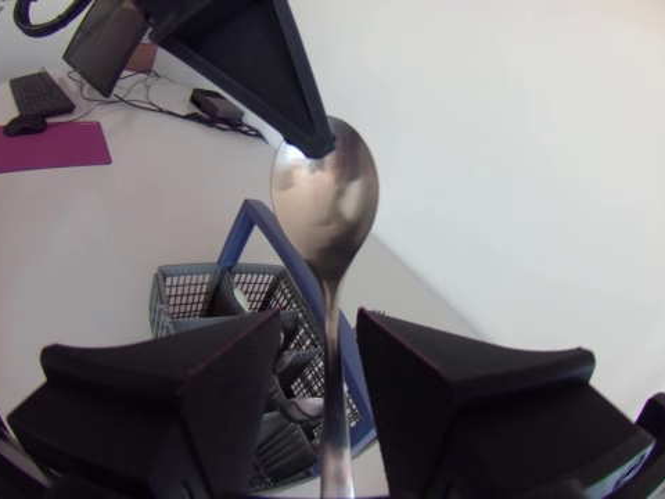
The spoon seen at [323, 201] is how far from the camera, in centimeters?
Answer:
11.8
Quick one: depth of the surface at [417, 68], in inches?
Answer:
26.7
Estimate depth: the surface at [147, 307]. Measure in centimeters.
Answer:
35.4
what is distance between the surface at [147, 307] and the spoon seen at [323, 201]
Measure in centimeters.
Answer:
34.6
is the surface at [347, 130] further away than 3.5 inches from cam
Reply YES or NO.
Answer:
YES.
